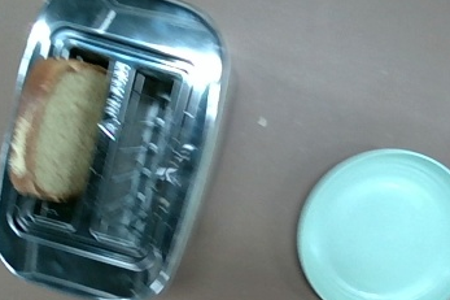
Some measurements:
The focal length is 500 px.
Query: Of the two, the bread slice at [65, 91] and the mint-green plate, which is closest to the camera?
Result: The bread slice.
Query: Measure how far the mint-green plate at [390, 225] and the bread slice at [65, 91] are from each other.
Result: 38.2cm.
